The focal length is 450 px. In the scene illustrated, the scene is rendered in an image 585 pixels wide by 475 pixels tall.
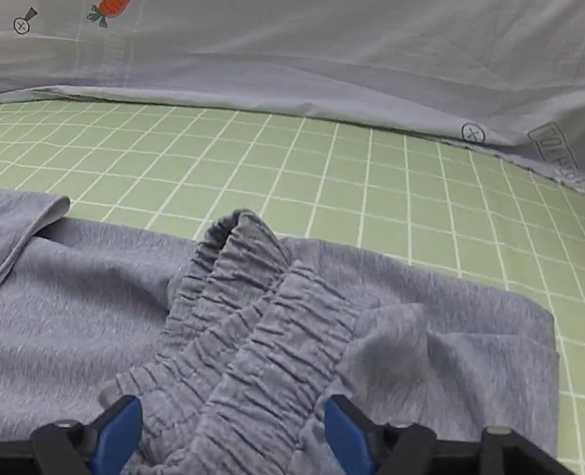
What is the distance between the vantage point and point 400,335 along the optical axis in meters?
0.179

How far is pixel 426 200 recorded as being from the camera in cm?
39.2

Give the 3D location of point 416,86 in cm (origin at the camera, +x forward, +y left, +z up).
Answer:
(49.3, -14.6, 17.8)

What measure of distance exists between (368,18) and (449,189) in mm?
218

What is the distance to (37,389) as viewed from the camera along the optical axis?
19.9 cm

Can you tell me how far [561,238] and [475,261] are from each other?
0.124 meters

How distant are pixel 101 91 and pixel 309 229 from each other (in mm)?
369

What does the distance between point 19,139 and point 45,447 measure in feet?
1.605

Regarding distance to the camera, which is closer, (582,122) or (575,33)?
(575,33)

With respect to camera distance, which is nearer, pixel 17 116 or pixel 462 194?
pixel 462 194

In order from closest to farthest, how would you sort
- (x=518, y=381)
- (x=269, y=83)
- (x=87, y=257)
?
(x=518, y=381) < (x=87, y=257) < (x=269, y=83)

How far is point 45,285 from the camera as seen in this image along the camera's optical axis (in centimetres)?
25.9

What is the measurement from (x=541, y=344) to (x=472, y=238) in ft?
0.483

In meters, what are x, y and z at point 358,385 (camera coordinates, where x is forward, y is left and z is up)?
(0.169, -0.027, -0.058)

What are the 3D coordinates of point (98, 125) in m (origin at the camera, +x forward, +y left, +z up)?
(0.472, 0.217, 0.133)

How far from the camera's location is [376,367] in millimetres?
175

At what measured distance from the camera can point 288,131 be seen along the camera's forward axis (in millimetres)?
476

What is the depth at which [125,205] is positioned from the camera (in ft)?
1.137

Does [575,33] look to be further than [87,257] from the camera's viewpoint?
Yes

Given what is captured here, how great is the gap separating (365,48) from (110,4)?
12.45 inches

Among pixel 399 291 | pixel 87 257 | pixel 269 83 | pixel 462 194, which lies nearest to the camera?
pixel 399 291

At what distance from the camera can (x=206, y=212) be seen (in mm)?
347

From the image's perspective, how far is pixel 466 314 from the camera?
0.238m
